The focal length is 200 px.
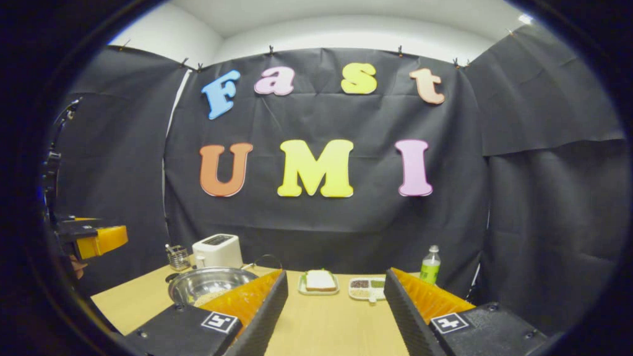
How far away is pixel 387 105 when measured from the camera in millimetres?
940

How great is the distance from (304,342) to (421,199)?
2.719 ft

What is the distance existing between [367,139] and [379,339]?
0.92 meters

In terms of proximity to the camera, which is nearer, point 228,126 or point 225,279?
point 225,279

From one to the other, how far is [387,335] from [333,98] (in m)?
1.16

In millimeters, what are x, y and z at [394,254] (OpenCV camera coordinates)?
(373, 419, 839)

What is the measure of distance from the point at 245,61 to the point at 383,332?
159.1 cm

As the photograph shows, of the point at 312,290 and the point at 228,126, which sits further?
the point at 228,126

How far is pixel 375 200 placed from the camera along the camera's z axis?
0.89 meters

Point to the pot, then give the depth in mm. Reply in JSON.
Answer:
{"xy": [209, 283], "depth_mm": 476}

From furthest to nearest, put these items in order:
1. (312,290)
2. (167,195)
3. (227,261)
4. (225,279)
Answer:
(167,195) → (227,261) → (312,290) → (225,279)

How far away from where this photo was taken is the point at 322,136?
98.3 centimetres

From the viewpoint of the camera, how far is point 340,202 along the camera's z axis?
91.7 centimetres

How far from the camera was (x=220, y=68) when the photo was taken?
3.192ft

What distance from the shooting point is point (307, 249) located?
2.958 ft

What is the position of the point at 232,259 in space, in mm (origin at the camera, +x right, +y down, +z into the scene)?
(-360, 370, 710)

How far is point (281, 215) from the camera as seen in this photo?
0.94m

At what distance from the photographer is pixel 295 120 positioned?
1007 mm
